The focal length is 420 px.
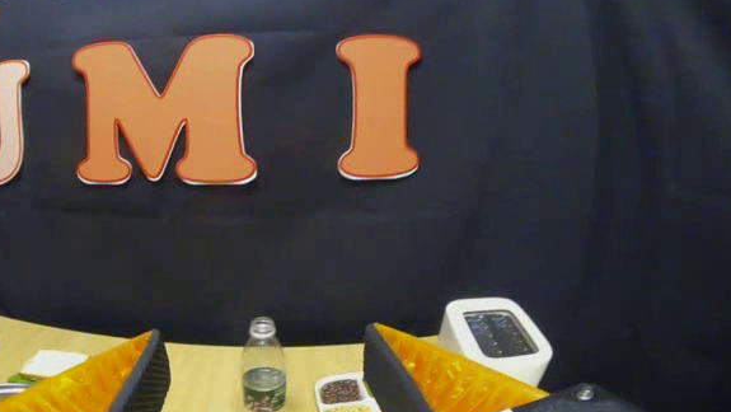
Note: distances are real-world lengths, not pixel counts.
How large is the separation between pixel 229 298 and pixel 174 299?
0.112m

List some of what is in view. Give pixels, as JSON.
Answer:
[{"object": "water bottle", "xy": [263, 389]}]

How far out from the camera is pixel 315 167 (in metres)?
0.740

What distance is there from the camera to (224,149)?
685 millimetres

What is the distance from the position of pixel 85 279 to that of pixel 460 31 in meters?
0.971

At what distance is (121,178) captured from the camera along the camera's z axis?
25.54 inches

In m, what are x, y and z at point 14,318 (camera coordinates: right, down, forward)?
(-0.787, 0.347, 0.661)

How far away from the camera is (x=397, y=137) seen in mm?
774

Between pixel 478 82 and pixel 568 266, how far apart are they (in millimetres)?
544

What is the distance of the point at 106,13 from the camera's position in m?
0.580

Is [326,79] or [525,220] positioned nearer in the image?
[326,79]

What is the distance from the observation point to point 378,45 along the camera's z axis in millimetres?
723

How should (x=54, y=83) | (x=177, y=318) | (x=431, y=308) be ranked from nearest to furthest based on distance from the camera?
(x=54, y=83), (x=177, y=318), (x=431, y=308)

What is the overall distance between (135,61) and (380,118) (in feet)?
1.574

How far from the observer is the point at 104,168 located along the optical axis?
0.636 m

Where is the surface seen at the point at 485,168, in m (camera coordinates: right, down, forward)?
(0.254, -0.081, 0.827)

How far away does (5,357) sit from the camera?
0.489 m
